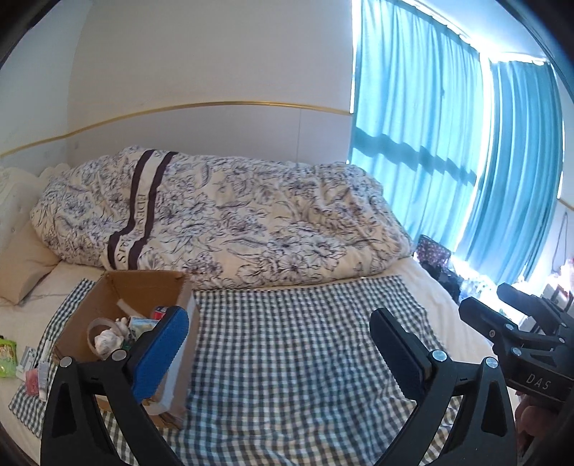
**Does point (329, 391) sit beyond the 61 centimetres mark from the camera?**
no

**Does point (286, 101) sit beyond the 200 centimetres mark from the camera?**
no

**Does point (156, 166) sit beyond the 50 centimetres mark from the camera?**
yes

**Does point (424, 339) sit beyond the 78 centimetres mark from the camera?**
no

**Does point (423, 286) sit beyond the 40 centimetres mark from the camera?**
yes

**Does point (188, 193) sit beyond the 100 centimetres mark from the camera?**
no

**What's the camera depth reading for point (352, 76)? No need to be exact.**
102 centimetres

